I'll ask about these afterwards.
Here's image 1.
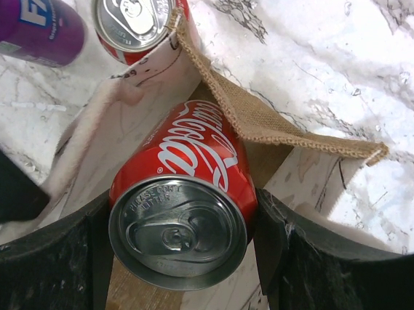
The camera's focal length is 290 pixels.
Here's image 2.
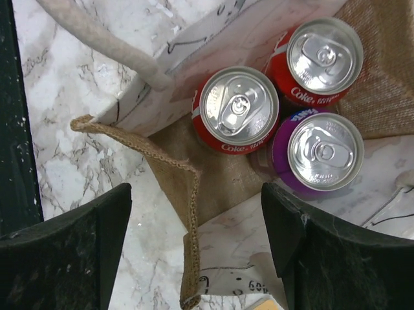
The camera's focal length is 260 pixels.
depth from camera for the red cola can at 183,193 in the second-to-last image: 10.4 centimetres.
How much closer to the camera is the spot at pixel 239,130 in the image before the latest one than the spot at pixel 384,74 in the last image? 3.0 centimetres.
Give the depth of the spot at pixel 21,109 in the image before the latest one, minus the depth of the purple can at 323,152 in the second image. 13.3 centimetres.
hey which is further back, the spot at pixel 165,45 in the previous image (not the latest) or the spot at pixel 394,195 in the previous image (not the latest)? The spot at pixel 394,195 in the previous image (not the latest).
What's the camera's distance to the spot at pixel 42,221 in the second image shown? 28.2 centimetres.
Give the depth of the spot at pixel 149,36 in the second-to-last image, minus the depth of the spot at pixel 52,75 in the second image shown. -10.4 centimetres.
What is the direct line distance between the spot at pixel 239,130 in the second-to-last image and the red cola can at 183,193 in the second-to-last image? 4.8 centimetres.
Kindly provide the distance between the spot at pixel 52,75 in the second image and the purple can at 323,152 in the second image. 28.9 centimetres.
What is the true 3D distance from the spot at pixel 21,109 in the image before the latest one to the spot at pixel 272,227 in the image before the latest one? 31.6 centimetres.
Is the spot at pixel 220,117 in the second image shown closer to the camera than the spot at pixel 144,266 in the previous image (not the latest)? No.
